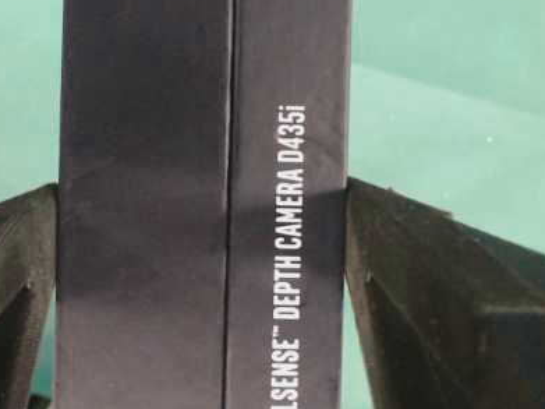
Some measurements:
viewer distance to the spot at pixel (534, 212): 18.7 inches
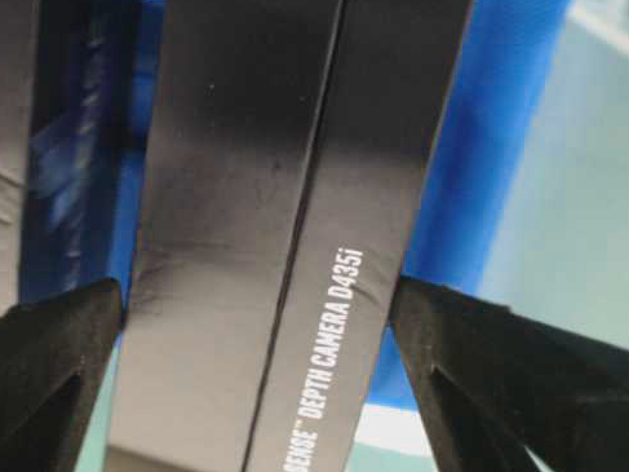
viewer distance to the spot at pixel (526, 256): 8.5 inches
